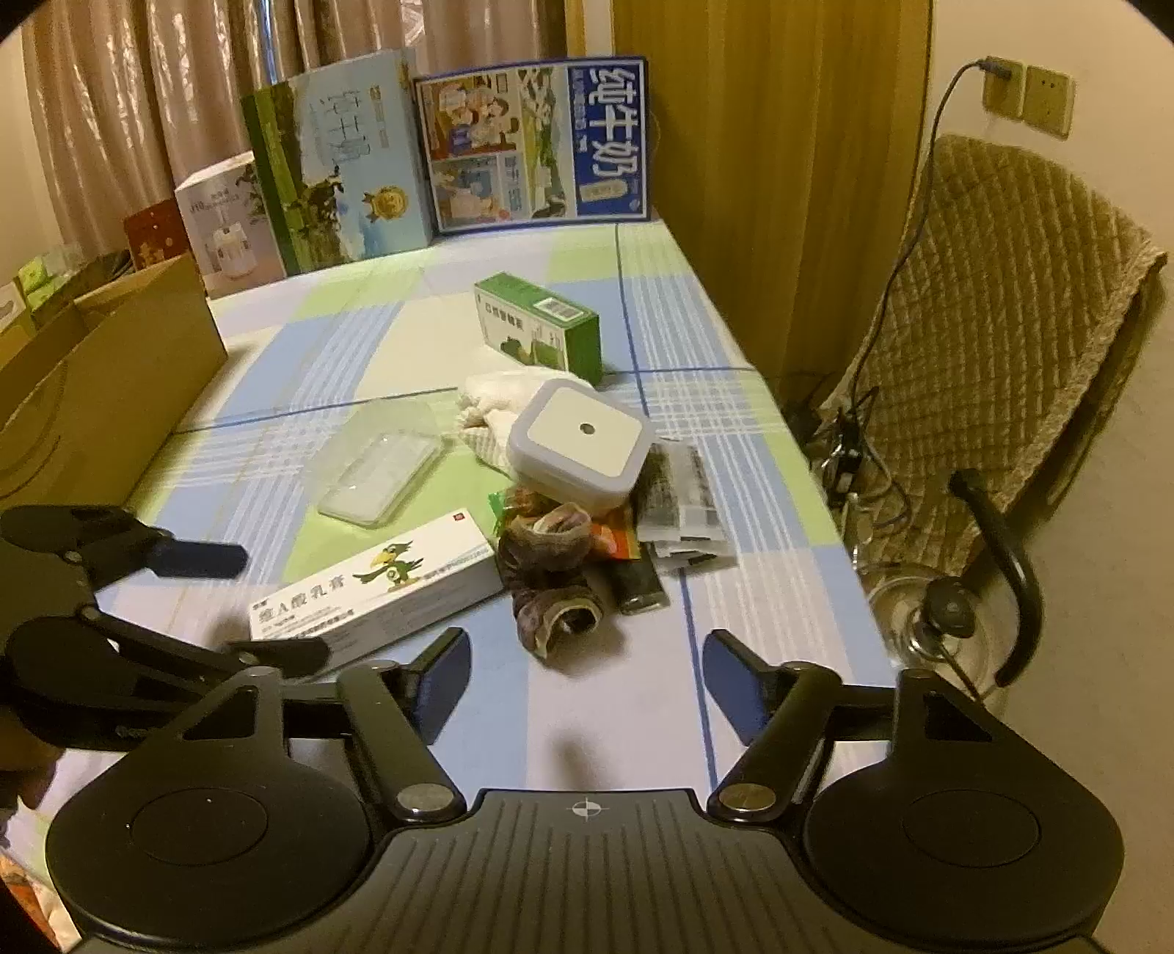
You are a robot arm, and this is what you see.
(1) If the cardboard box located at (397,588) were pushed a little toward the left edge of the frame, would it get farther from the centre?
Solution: Yes.
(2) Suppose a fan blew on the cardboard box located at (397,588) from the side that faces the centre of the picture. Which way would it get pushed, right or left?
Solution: Left.
